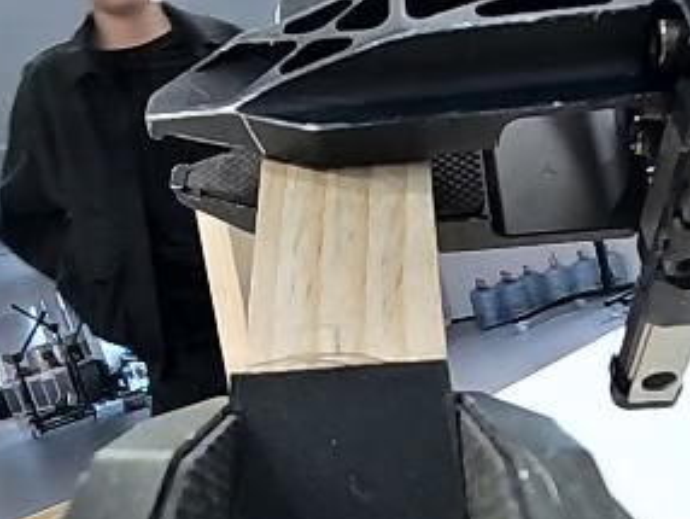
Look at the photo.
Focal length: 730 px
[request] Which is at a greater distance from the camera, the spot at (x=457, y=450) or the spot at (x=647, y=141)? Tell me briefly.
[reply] The farther one is the spot at (x=647, y=141).
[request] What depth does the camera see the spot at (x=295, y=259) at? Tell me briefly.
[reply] 9.7 cm from the camera.
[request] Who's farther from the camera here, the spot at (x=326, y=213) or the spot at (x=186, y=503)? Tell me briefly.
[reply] The spot at (x=326, y=213) lies farther out.
